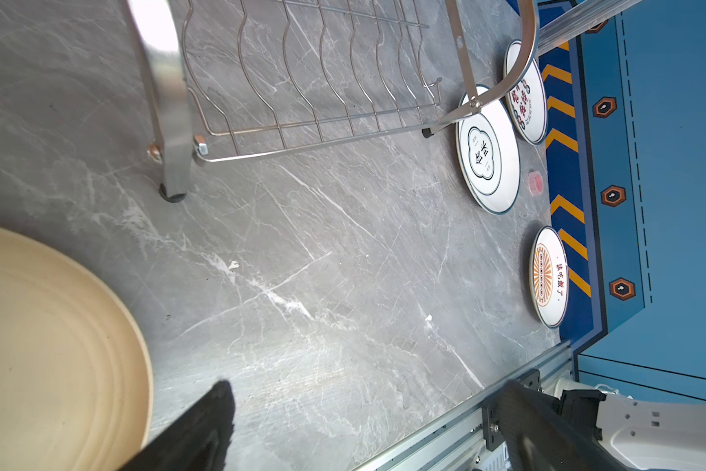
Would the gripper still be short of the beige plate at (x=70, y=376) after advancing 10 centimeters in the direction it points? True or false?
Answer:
False.
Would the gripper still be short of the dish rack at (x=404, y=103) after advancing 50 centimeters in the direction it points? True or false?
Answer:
False.
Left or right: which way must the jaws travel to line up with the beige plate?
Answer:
Left.
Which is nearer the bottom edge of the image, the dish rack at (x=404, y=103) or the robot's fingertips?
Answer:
The robot's fingertips.
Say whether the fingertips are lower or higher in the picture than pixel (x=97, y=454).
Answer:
Higher.
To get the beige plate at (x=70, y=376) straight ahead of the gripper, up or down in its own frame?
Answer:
Down.
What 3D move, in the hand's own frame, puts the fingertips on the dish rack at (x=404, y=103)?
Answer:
Right 5.2 centimeters, up 7.7 centimeters, forward 33.7 centimeters.
